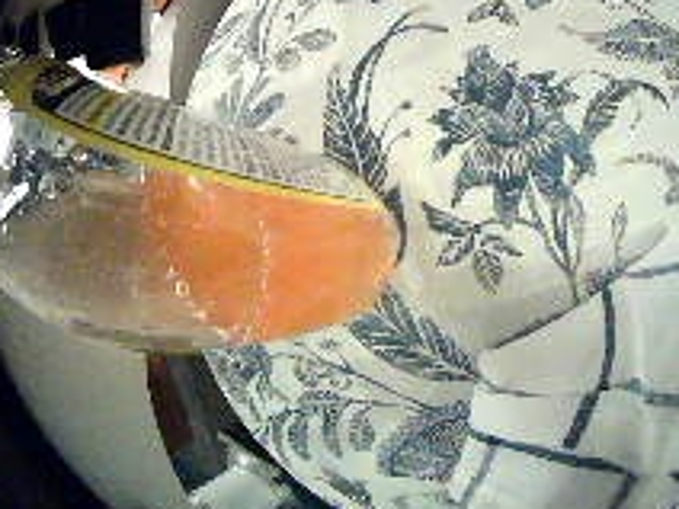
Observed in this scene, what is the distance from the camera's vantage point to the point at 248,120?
0.146m

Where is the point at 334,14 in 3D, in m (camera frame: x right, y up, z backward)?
(-0.014, 0.148, -0.106)

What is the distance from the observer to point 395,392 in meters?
0.118

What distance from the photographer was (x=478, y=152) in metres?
0.082

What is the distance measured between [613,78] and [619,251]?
3.28 inches

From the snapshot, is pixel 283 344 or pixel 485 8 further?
pixel 283 344

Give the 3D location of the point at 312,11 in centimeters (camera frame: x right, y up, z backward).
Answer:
(-3.2, 16.1, -11.4)

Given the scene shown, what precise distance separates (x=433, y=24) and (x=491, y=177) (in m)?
0.090

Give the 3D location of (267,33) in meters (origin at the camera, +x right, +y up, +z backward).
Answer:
(-0.068, 0.158, -0.135)

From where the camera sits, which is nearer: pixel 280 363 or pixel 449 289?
pixel 449 289

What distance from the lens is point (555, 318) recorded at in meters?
0.077

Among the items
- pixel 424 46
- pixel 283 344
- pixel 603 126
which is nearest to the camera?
pixel 603 126

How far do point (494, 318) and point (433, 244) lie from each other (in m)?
0.042

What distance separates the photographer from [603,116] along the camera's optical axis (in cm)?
5.0

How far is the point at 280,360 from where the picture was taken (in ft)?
0.500

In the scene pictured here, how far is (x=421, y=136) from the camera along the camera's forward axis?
0.094 meters

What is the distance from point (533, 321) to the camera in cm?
8.2

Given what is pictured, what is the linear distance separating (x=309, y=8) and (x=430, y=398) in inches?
9.90

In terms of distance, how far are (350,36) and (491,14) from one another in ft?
0.270

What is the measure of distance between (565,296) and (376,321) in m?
0.085

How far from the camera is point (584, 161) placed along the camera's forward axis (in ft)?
0.196

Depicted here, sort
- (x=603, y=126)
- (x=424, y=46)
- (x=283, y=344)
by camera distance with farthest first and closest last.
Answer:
(x=283, y=344) > (x=424, y=46) > (x=603, y=126)
